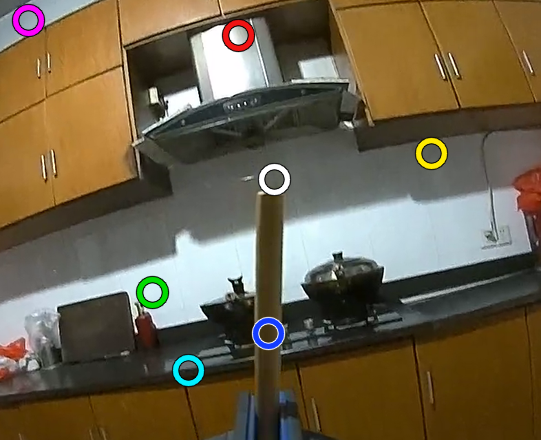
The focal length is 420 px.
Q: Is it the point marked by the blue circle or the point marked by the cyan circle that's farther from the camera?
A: the point marked by the cyan circle
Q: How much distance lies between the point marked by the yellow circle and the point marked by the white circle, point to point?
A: 0.75 meters
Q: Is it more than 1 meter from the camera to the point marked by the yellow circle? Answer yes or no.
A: yes
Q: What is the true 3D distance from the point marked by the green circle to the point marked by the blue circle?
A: 1.96 meters
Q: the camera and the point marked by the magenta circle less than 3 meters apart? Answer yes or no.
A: yes
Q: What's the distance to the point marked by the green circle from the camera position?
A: 1.96 meters
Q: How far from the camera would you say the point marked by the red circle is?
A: 1.74 meters
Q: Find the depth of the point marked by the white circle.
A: 1.97 meters
